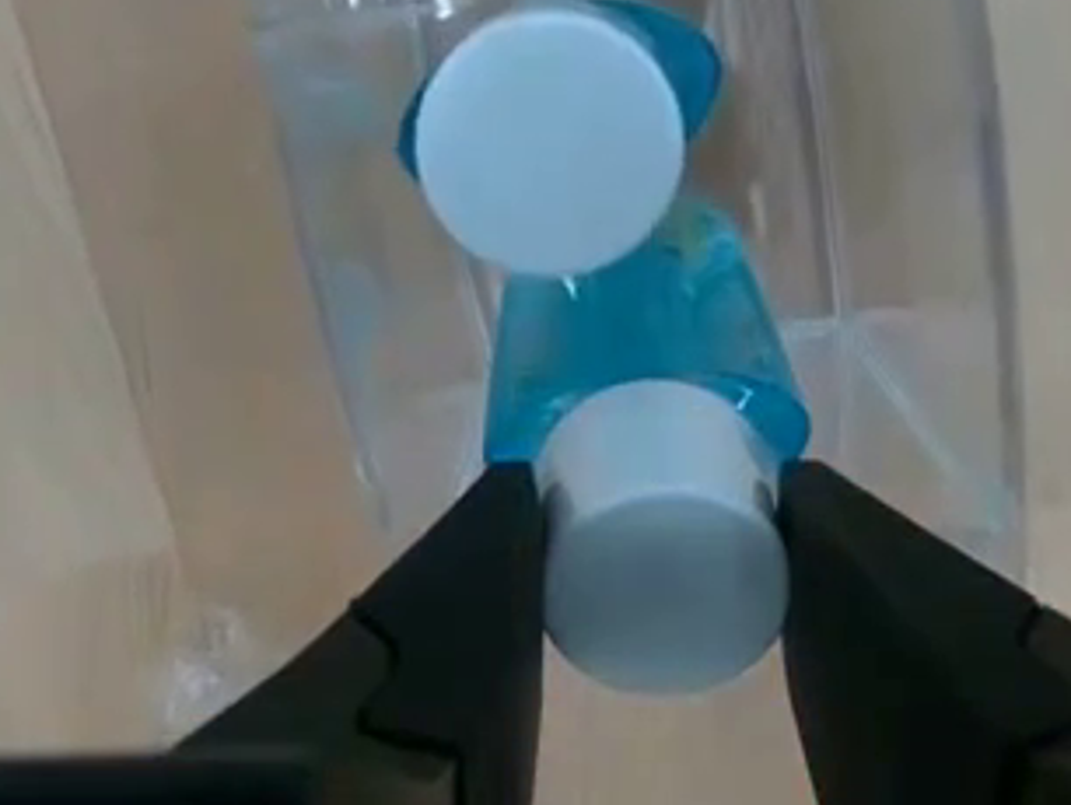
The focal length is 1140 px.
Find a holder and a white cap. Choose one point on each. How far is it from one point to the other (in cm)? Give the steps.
Holder: at (848, 117), depth: about 18.6 cm
White cap: at (551, 141), depth: about 9.5 cm
Offset across the image: about 5.1 cm
Depth offset = 18.6 - 9.5 = 9.1 cm
Straight-line distance = sqrt(offset across the image^2 + depth offset^2) = sqrt(5.1^2 + 9.1^2) = 10.4 cm
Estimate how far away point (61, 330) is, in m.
0.200
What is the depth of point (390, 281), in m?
0.196
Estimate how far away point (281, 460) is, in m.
0.206
